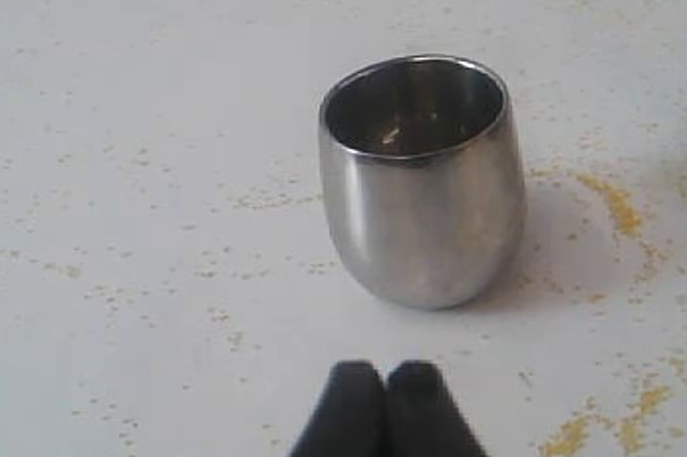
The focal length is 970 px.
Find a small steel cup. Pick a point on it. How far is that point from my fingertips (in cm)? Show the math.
Where the fingertips would meet: pixel (383, 433), depth ≈ 12.0 cm
Small steel cup: pixel (463, 177), depth ≈ 31.2 cm
Ahead = object depth − fingertip depth = 31.2 − 12.0 = 19.2 cm
Right of the fingertips ≈ 2.8 cm
Down from the fingertips ≈ -3.0 cm
Distance = √(ahead² + right² + down²) = √(19.2² + 2.8² + (-3.0)²) = 19.6 cm
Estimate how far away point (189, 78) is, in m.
0.52
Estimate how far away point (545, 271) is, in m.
0.36
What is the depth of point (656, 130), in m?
0.43
